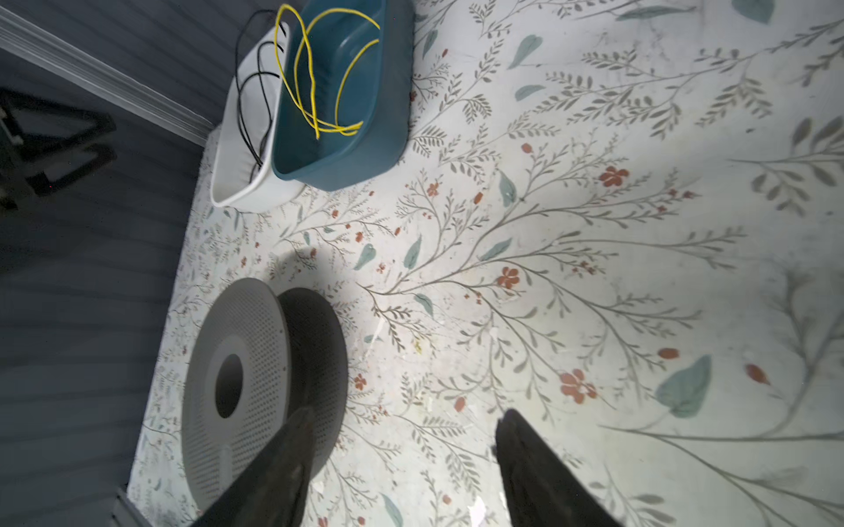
Quick check: fingertips to the spool near (265, 347), along the approach axis, how far?
[A] 71 millimetres
[B] 276 millimetres
[C] 140 millimetres
[D] 543 millimetres
Answer: C
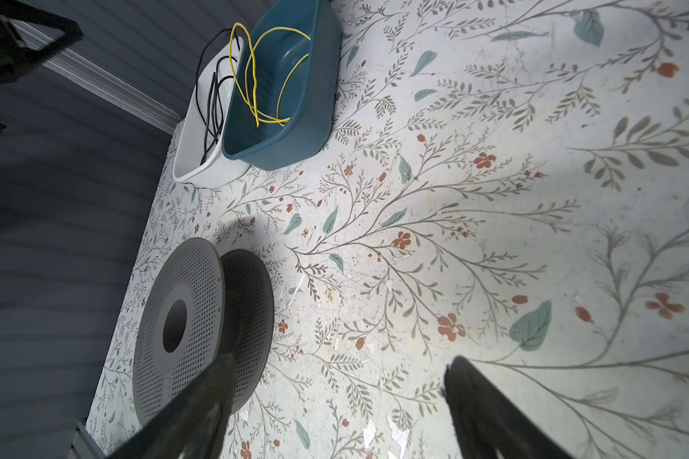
Quick check: fingertips to the blue bin near (289, 151), along the approach axis, how far?
[A] 130 millimetres
[B] 259 millimetres
Answer: B
